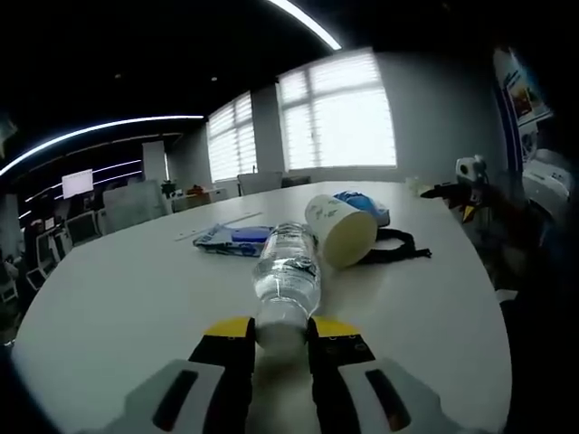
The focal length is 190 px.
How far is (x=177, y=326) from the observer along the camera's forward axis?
14.3 centimetres

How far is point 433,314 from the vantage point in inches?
4.73

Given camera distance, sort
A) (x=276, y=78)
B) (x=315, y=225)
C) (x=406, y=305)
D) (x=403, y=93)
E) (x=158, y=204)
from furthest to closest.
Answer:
(x=276, y=78) > (x=403, y=93) > (x=158, y=204) > (x=315, y=225) > (x=406, y=305)

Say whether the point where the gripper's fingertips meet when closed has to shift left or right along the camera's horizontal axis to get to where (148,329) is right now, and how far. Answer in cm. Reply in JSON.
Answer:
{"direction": "left", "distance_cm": 13.2}

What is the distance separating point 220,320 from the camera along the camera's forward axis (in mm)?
156

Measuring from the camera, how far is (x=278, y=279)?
0.125m

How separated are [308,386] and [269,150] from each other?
3.487 metres

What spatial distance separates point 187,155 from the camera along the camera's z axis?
5.202 metres

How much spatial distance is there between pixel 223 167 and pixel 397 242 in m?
4.680

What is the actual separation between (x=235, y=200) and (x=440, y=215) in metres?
1.018

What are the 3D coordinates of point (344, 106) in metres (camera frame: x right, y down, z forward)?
(0.795, -1.695, 2.148)

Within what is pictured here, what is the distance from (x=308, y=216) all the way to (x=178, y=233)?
404 millimetres

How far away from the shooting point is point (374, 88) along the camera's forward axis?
1783 millimetres

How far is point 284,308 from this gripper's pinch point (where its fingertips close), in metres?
0.023

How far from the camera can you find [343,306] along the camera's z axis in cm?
16.1

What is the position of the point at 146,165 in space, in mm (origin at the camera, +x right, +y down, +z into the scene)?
(-4315, -1965, 4501)

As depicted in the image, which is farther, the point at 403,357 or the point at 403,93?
the point at 403,93

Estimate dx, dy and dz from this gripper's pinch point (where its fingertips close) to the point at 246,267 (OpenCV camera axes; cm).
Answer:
(-5.3, 0.2, 13.5)

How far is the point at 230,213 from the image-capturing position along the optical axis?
685 millimetres

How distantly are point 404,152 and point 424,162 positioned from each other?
0.277 metres

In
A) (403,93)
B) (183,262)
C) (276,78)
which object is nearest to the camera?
(183,262)

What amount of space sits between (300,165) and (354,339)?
9.999ft

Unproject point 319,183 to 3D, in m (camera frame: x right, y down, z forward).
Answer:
(0.313, -0.427, 1.742)

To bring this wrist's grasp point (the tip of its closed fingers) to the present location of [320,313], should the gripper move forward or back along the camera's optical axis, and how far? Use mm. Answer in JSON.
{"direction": "forward", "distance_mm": 33}

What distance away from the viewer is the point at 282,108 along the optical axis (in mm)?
2787

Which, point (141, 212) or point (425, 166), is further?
point (425, 166)

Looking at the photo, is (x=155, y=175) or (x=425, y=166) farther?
(x=155, y=175)
